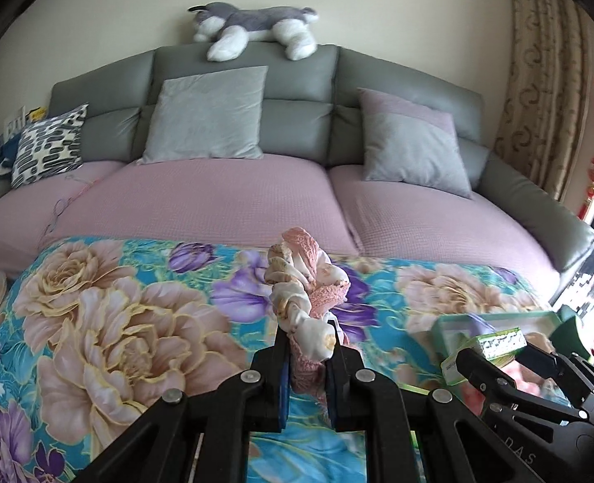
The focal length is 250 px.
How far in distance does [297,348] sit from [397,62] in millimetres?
1403

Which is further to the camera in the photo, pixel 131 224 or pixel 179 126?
pixel 179 126

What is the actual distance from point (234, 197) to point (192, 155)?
0.30m

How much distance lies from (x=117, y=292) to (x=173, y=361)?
13.4 cm

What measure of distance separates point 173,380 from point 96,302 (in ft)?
0.52

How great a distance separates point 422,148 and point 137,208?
806mm

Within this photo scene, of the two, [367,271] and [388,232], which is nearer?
[367,271]

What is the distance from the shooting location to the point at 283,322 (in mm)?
97

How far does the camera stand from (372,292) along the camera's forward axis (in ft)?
1.07

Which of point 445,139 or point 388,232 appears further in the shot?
point 445,139

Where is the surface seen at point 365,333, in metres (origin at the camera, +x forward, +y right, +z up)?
(0.271, 0.080, -0.105)

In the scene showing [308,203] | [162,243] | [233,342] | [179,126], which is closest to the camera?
[233,342]

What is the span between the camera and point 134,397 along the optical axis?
0.17 metres

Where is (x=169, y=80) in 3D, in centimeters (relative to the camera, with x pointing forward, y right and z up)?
(73.9, -49.0, 63.4)

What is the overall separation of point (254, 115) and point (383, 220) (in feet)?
1.75

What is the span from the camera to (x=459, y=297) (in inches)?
13.10

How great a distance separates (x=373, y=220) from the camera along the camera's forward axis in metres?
0.53

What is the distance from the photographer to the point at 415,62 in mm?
966

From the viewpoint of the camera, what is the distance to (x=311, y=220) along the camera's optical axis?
489 millimetres

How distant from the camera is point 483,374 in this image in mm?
106

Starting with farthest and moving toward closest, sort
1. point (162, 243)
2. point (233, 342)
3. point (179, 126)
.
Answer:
point (179, 126), point (162, 243), point (233, 342)

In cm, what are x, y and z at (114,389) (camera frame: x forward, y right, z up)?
(16.9, -18.3, -14.0)

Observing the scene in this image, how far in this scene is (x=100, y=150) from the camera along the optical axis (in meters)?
0.78
